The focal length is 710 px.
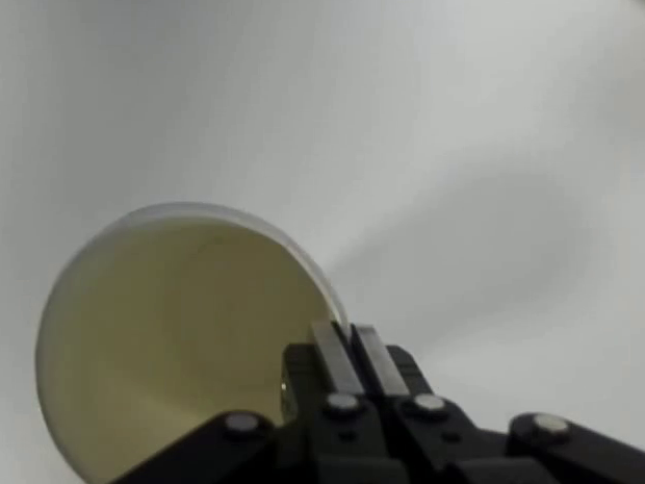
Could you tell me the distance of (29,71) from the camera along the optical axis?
400 mm

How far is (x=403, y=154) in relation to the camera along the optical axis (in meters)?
0.371

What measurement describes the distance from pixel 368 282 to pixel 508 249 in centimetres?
6.8

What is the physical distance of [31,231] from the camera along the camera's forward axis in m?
0.400

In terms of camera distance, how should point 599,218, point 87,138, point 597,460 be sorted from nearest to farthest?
point 597,460 → point 599,218 → point 87,138

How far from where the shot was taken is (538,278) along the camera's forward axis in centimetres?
36.3

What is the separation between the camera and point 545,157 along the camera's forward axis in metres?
0.362

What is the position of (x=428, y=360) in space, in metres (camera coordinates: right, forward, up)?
(0.052, 0.369, -0.060)

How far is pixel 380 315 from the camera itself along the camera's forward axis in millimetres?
373

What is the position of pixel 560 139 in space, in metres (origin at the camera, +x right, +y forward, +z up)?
(0.109, 0.361, 0.047)

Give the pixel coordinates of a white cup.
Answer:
[174, 350]

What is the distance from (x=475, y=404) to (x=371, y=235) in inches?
3.86

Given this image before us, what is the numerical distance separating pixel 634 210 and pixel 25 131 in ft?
1.052

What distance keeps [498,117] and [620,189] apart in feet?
0.209

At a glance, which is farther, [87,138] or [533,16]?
[87,138]

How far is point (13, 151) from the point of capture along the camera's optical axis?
402 mm

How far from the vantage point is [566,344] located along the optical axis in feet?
1.183

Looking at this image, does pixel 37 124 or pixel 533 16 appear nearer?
pixel 533 16
